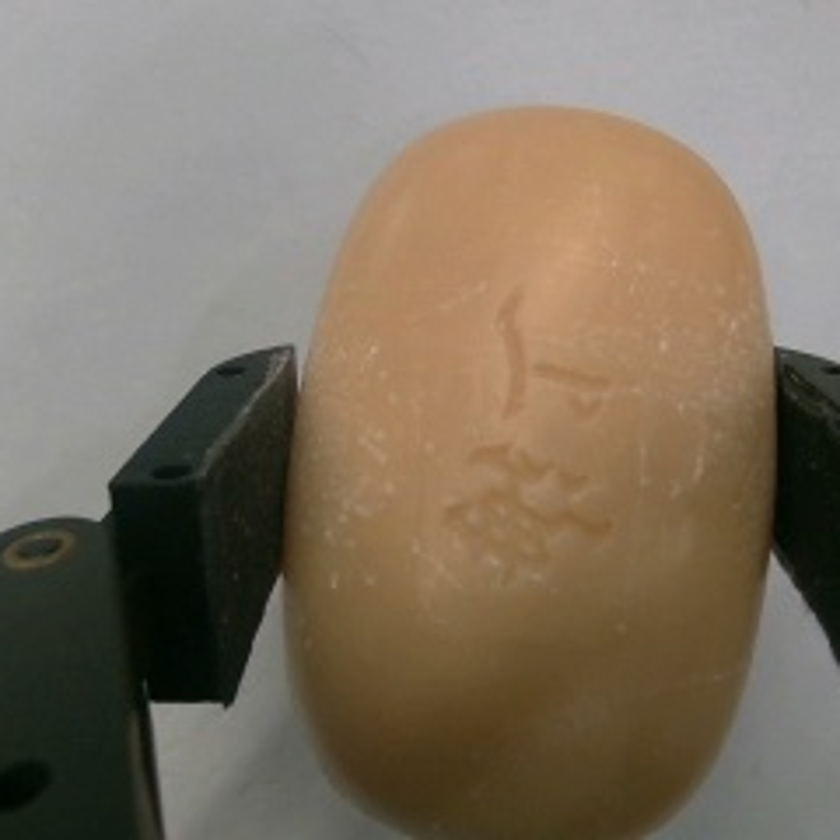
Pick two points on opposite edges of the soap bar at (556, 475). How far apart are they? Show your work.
True span: about 5.9 cm
Edge pixels: (291, 460), (773, 488)
Span in the image = sqrt((773 - 291)^2 + (488 - 460)^2) = 483 px
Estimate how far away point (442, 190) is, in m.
0.10
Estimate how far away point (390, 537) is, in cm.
8.1
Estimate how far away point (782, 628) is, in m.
0.14
